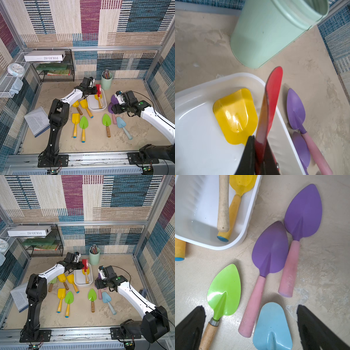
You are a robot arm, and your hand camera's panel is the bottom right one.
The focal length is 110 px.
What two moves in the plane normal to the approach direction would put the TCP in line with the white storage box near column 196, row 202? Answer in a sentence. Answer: It needs 13.7 cm to the left and 6.0 cm up.
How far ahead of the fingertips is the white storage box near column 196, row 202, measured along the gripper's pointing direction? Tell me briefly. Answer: 23.7 cm or so.
